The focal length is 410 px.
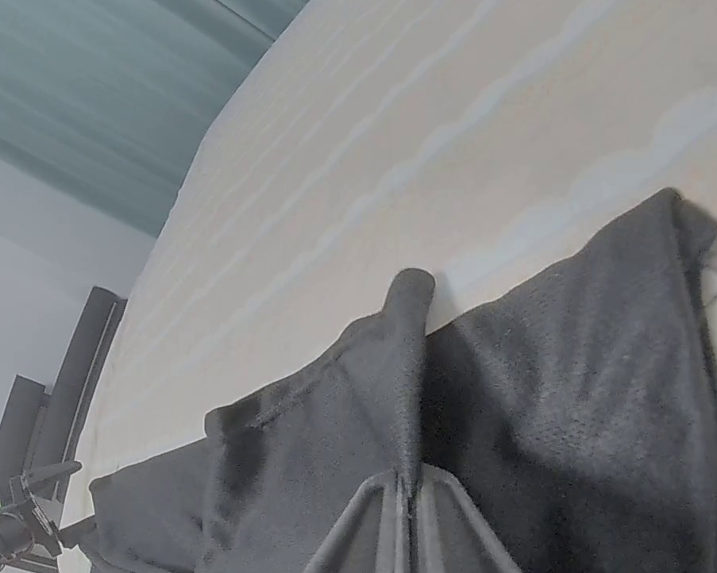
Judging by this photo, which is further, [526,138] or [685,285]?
[526,138]

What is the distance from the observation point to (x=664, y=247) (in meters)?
0.07

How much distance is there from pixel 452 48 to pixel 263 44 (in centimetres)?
147.9

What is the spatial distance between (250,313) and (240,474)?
0.421 ft

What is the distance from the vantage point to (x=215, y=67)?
59.12 inches

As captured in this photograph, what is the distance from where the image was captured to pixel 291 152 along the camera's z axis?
1.217 feet

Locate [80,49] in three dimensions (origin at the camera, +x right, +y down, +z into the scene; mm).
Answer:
(-1229, -995, 1436)

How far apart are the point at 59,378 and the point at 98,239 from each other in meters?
0.85

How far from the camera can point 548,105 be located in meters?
0.14

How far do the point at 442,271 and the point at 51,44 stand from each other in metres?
2.15

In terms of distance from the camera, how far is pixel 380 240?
7.42 inches

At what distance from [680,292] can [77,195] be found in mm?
2836

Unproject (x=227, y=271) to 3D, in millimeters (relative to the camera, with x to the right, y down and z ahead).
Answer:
(-119, -13, 367)

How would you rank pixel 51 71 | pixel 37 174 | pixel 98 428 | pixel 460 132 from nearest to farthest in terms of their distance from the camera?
pixel 460 132
pixel 98 428
pixel 51 71
pixel 37 174

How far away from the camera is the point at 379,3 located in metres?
0.38

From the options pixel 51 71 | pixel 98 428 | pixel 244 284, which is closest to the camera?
pixel 244 284

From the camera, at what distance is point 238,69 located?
1496 mm

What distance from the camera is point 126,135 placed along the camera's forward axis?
1836mm

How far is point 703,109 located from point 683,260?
0.05 m

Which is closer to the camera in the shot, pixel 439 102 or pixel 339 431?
pixel 339 431

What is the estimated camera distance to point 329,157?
0.29m

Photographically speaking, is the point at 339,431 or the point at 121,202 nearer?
the point at 339,431

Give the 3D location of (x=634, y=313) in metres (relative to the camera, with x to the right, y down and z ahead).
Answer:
(0.059, 0.006, 0.077)
